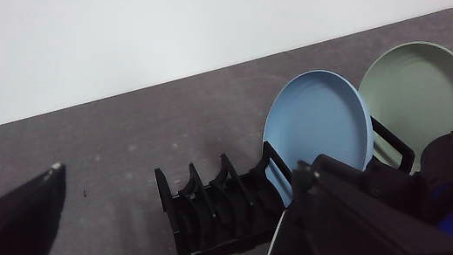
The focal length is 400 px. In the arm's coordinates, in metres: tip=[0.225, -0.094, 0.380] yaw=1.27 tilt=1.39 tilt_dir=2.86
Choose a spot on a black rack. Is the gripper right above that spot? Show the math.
Black rack: at (223, 217)
Going straight down, the gripper lands: below the picture
Offset right in the picture ≈ 0.020 m
Offset up in the picture ≈ 0.286 m
Picture right, in the arm's axes = (cos(yaw), sin(yaw)) = (cos(1.27), sin(1.27)) = (0.296, 0.955)
Picture up, in the arm's axes = (-sin(yaw), cos(yaw)) = (-0.955, 0.296)
Move = offset right × picture right + offset up × picture up = 0.020 × (0.296, 0.955) + 0.286 × (-0.955, 0.296) = (-0.267, 0.104) m
Target = tip + move = (0.225, -0.094) + (-0.267, 0.104) = (-0.042, 0.010) m
Length of the move = √((-0.267)² + 0.104²) = 0.287 m
Lined up (within 0.02 m)? 0.287 ≥ 0.02, so no
